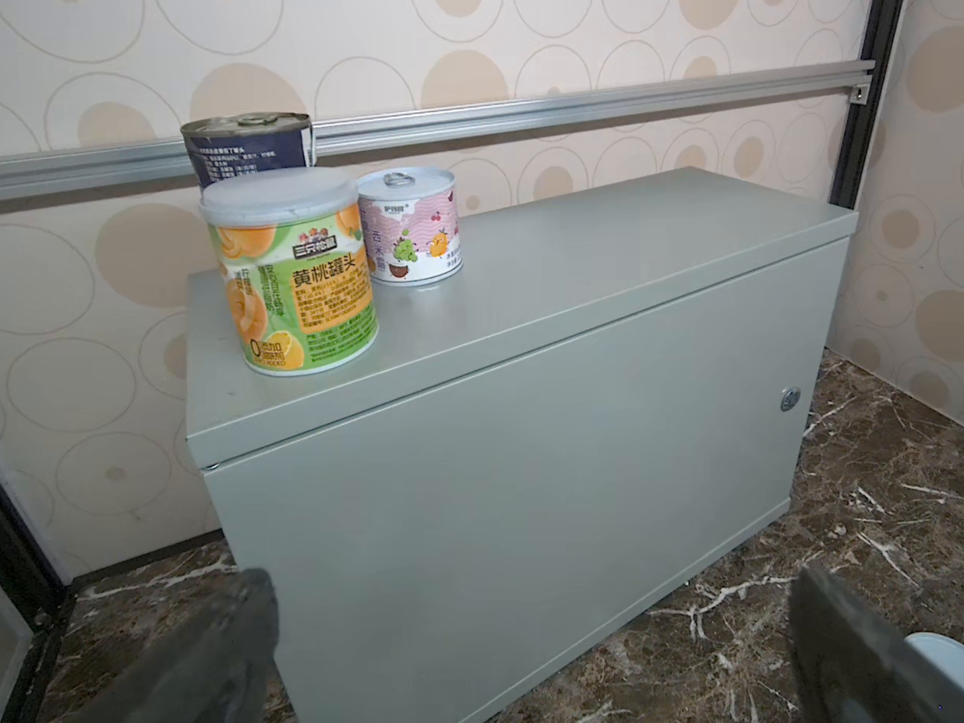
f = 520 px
Is the small pink-labelled tin can leftwards compared to the claw? Answer yes or no. Answer: Yes
How far must you still advance to be level with the small pink-labelled tin can? Answer: 278 mm
